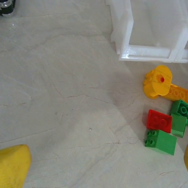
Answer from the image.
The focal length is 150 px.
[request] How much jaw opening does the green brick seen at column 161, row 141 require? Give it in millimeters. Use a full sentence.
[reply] A gripper closing on the green brick seen at column 161, row 141 needs an opening of about 32 millimeters.
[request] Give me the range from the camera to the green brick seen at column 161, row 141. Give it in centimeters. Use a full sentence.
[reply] The green brick seen at column 161, row 141 has a depth from the camera of 25.4 centimeters.
